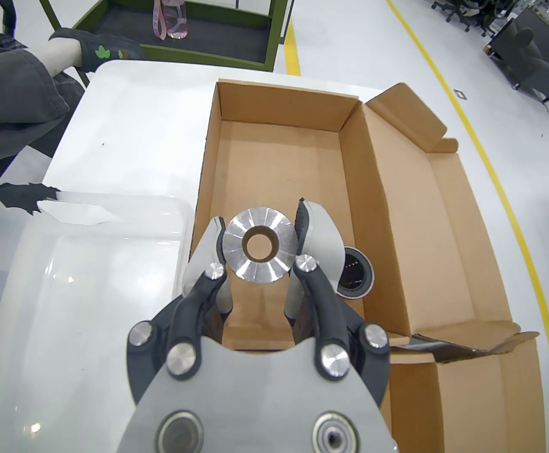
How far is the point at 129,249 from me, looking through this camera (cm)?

From the viewpoint of this photo, the point at 129,249 is 24.9 cm away.

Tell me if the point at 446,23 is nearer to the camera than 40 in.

no

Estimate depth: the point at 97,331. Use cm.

From the lens, the point at 97,331 is about 21.5 cm away.

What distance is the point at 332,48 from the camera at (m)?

The range from the camera to the point at 332,48 is 1.594 m.

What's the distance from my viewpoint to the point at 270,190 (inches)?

The z-distance from the camera to the point at 270,190 is 11.7 in.

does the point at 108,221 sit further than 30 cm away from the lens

no

